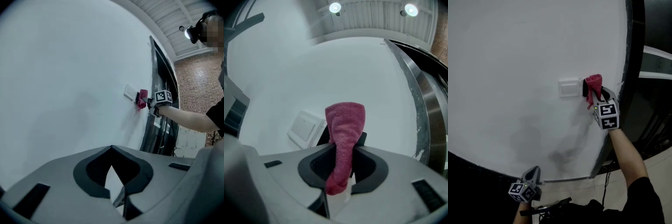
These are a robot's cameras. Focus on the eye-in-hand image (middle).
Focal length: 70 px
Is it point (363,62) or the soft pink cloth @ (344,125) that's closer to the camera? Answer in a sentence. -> Looking at point (363,62) and the soft pink cloth @ (344,125), what sits nearer the lens is the soft pink cloth @ (344,125).
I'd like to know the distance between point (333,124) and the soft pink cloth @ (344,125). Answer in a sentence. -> The 3D distance between point (333,124) and the soft pink cloth @ (344,125) comes to 1.7 cm.
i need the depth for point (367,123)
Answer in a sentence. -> From where the picture was taken, point (367,123) is about 12.3 cm away.
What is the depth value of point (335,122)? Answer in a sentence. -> In this image, the depth of point (335,122) is roughly 10.1 cm.
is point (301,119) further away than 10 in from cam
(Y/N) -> N
